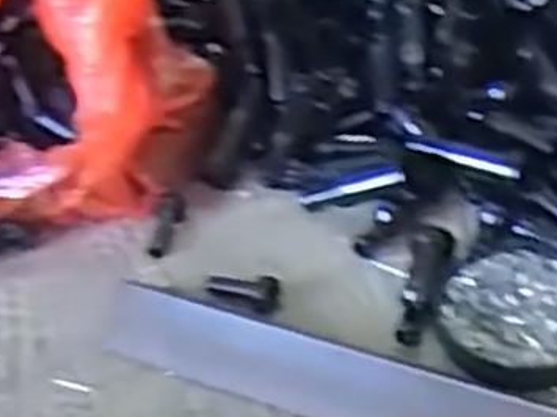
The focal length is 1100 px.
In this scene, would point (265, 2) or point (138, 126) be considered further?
point (265, 2)

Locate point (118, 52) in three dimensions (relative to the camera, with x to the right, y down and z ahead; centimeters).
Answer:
(-8.5, -8.4, 60.7)

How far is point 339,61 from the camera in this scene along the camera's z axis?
663mm

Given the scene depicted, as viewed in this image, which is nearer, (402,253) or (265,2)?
(402,253)

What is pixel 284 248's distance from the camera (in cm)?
59.3

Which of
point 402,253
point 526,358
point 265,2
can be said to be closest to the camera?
point 526,358

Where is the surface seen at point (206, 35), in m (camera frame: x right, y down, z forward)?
(-0.043, -0.106, 0.686)

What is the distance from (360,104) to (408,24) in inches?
2.12

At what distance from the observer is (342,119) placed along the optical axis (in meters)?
0.64

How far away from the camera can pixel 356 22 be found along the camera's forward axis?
2.165ft

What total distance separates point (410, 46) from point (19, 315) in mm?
255

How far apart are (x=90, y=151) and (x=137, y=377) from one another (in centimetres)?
12.5

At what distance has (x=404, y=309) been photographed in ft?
1.76

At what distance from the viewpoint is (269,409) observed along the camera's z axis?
509 millimetres

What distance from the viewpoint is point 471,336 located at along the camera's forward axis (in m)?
0.52

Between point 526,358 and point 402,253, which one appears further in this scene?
point 402,253

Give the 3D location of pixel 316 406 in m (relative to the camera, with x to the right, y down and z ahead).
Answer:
(0.017, 0.090, 0.502)

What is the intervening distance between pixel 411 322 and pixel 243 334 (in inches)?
3.17

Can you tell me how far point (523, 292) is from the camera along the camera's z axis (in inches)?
21.12

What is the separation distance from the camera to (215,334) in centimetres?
52.5

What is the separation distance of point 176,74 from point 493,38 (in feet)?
0.58

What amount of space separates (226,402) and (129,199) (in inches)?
6.05

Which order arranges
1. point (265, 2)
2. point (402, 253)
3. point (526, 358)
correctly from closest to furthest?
point (526, 358)
point (402, 253)
point (265, 2)
